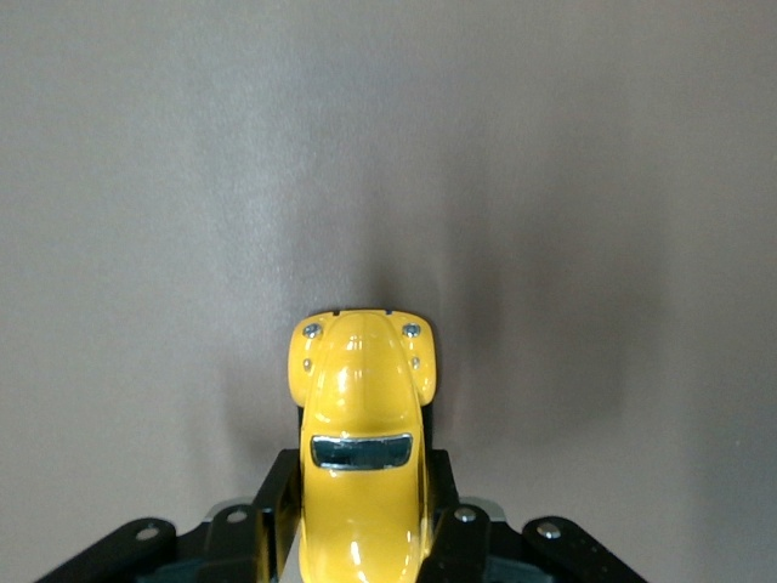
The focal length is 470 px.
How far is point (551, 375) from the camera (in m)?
0.161
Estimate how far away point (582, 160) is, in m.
0.153
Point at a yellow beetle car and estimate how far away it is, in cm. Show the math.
Location: (362, 369)
Opposite edges: (300, 446), (425, 446)
Apparent size = 425 - 300 = 125 px
Actual size ~ 3.8 cm
Distance from the camera = focal length * actual size / apparent size = 470 * 3.8 / 125 = 14.3 cm
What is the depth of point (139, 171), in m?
0.149
